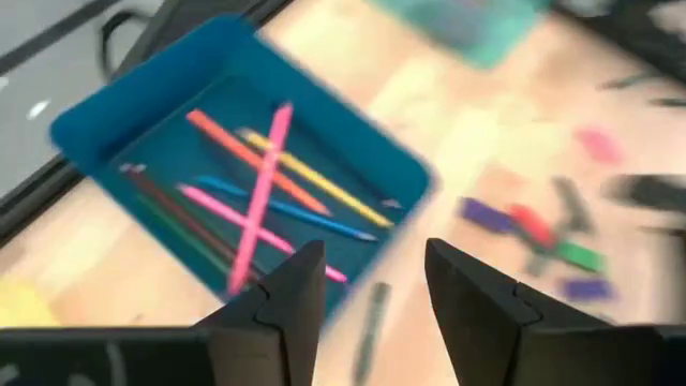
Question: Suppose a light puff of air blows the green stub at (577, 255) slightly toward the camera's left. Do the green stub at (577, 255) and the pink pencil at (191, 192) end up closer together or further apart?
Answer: closer together

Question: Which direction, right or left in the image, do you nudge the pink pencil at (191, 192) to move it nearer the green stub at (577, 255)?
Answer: right

